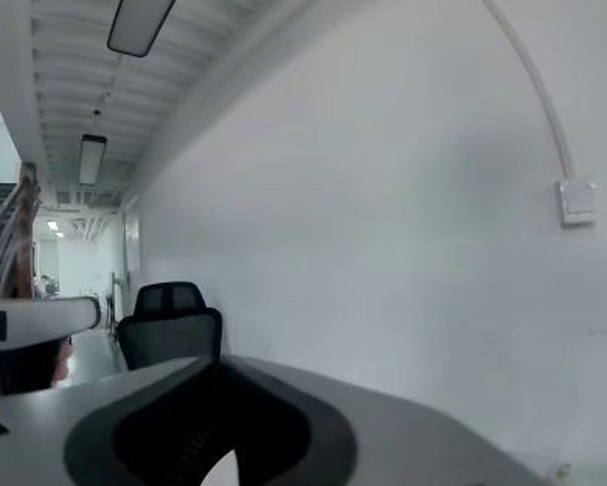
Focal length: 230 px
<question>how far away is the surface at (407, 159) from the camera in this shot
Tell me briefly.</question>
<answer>Depth: 647 mm.</answer>
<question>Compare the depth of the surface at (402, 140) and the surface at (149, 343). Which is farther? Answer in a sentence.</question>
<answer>The surface at (149, 343) is more distant.</answer>
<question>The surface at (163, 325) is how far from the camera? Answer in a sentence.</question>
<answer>It's 980 mm away.</answer>
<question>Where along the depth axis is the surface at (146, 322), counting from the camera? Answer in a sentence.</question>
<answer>It's 932 mm away.</answer>
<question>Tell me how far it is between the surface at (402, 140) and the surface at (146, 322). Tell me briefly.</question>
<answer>Close to 1268 mm.</answer>
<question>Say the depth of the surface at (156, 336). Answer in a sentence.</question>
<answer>That's 943 mm.</answer>
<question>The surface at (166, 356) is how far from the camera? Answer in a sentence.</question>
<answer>The camera is 950 mm from the surface at (166, 356).</answer>
